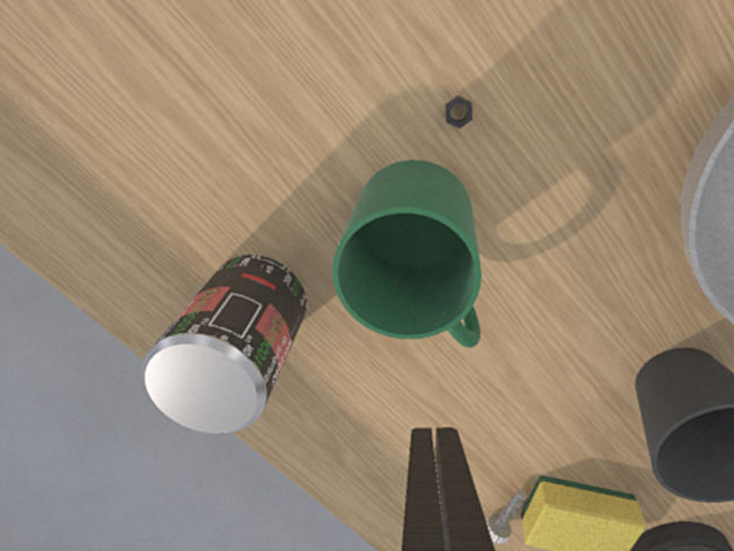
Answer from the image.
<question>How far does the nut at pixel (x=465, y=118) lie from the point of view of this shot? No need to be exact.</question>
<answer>31 cm from the camera.</answer>
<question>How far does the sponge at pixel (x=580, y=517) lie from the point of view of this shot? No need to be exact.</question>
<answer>42 cm from the camera.</answer>
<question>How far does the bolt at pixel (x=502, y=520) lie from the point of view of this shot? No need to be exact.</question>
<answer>46 cm from the camera.</answer>
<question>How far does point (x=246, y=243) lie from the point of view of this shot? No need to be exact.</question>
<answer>38 cm from the camera.</answer>
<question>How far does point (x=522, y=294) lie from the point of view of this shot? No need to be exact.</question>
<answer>37 cm from the camera.</answer>
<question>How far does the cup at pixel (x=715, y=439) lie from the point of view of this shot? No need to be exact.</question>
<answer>36 cm from the camera.</answer>
